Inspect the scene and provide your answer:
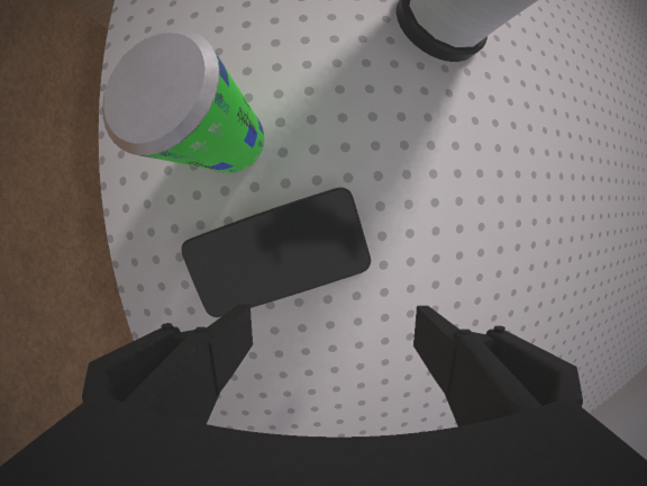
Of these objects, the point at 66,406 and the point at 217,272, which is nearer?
the point at 217,272

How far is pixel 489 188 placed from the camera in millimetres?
232

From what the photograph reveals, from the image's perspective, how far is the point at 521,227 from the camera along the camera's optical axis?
24.2 centimetres

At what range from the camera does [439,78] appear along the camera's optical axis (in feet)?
0.691

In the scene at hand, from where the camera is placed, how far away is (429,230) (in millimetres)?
235

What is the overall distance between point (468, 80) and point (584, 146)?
19.0 centimetres

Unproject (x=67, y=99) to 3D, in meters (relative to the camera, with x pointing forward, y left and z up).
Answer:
(0.410, 0.598, 0.337)

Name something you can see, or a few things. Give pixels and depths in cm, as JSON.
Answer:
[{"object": "can", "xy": [181, 105], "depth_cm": 8.2}, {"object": "phone", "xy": [278, 252], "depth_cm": 22.1}]

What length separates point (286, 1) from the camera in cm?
18.9

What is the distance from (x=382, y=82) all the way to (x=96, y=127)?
29.45 inches

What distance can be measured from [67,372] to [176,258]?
1.650ft

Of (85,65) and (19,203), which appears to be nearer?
(19,203)

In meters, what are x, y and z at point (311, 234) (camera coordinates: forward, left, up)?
(0.220, 0.009, 0.007)

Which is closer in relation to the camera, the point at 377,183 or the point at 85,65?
the point at 377,183

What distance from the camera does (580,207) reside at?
0.244m

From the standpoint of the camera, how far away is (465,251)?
24.1 centimetres

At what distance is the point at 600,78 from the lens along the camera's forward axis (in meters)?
0.214

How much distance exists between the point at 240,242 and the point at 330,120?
12.0cm
